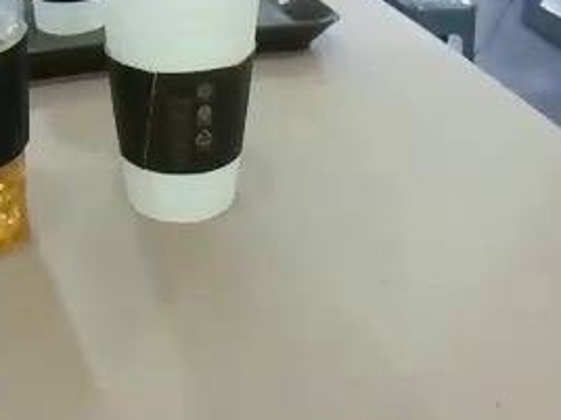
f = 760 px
How far away does the white lidded paper cup at <183, 51> sit from the point where this was shot in cm? No need to be exact.
34cm.

Measure how much further back the surface at <377, 132> is relative to the surface at <250, 187>. Report lengths in cm. No need to be exact.
7cm.

How far into the scene is the surface at <19, 57>, counting from the camera in cm? No need to be exact.
33cm.

i need the depth for the surface at <53, 287>
Report lengths in cm. No need to be exact.
35cm.

Distance from the surface at <235, 383> to the white lidded paper cup at <183, 51> in cm? No need to be exact.
15cm.

depth of the surface at <306, 308>
Report lengths in cm. No need to be exact.
35cm.

